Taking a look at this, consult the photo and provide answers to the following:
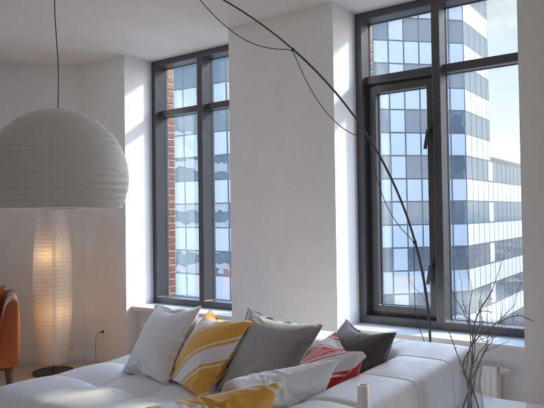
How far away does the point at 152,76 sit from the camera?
6.00 m

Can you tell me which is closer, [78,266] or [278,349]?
[278,349]

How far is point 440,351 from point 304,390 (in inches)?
39.5

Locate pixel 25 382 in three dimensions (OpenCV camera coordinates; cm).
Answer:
(-151, 109, 368)

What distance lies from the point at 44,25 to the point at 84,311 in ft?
9.08

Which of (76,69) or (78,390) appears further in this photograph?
(76,69)

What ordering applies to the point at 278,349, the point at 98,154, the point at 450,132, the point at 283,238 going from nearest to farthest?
the point at 98,154 < the point at 278,349 < the point at 450,132 < the point at 283,238

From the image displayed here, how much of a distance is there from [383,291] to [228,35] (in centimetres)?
244

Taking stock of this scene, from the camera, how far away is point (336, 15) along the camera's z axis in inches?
174

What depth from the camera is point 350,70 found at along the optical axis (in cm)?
457

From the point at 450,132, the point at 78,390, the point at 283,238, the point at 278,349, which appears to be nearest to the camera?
the point at 278,349

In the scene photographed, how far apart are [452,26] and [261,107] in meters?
1.56

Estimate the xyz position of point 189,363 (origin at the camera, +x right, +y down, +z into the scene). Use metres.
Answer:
(-0.48, 0.92, 3.45)

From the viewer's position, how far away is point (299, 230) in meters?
4.52

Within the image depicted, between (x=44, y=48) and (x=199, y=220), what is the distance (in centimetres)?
211

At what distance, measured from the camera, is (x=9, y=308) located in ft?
15.8

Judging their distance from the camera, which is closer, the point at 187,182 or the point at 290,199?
the point at 290,199

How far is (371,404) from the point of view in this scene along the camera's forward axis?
7.13 feet

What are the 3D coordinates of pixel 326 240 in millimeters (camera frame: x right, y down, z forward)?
(399, 272, 4379)

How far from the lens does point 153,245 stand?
5.96 meters

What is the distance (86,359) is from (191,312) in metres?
2.73

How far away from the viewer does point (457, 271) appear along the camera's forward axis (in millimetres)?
4265

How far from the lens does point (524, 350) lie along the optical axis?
11.8 ft
